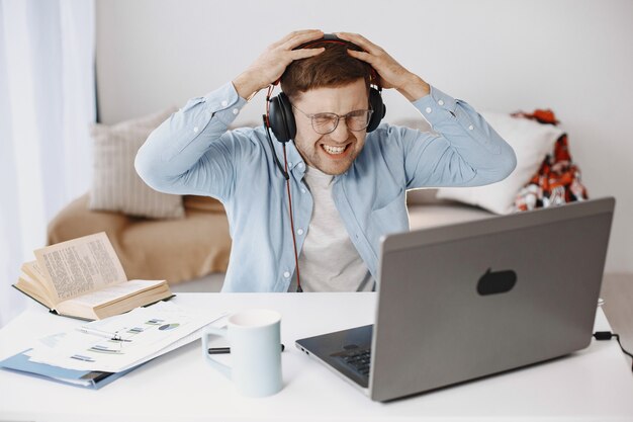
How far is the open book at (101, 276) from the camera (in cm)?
138.2
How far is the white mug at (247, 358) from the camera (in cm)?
97.8
